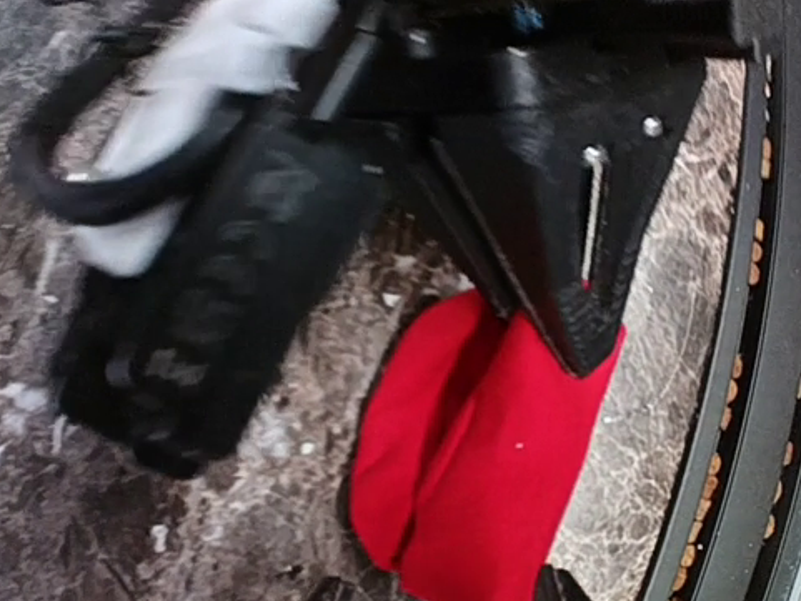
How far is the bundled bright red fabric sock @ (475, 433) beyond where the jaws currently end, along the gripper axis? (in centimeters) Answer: ~4.4 centimeters
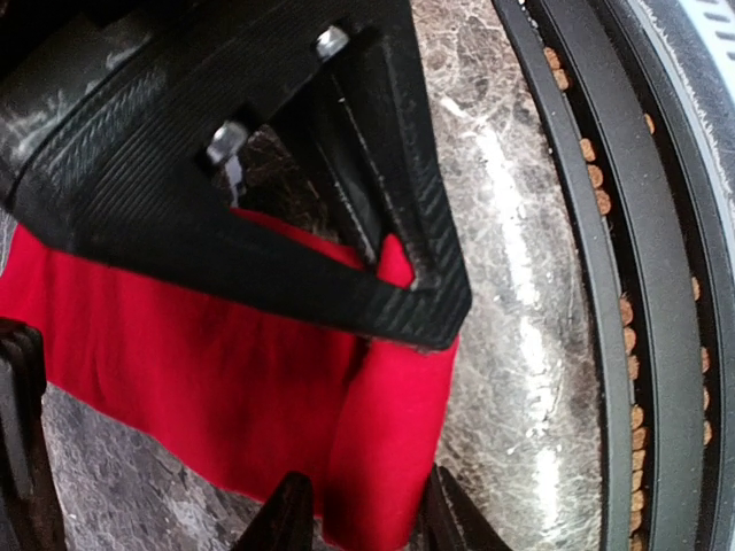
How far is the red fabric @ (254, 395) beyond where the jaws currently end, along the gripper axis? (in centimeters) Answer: ~2.0 centimeters
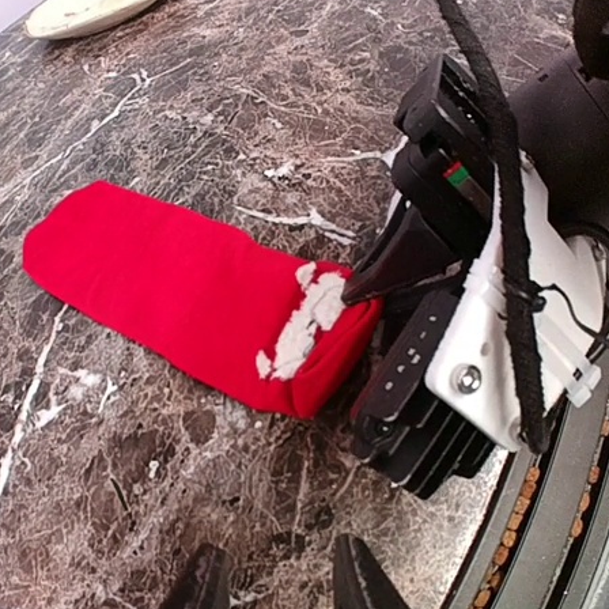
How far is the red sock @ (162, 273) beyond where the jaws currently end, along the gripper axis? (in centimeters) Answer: ~16.5 centimeters
